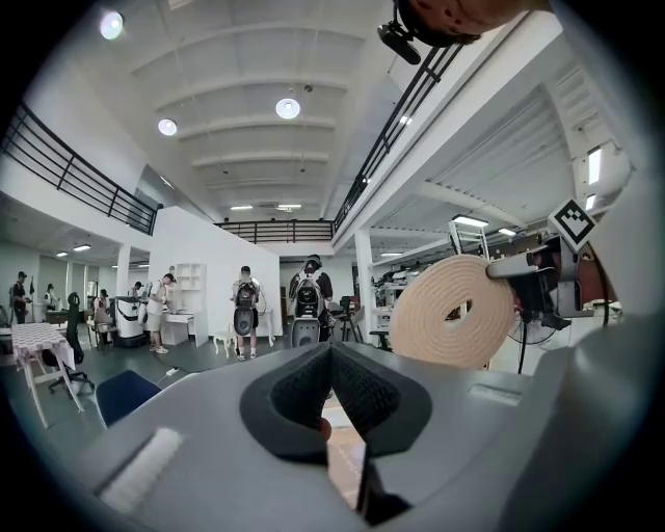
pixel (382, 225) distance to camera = 380 centimetres.
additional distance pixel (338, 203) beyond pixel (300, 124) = 379 centimetres.
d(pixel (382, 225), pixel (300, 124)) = 417 centimetres.
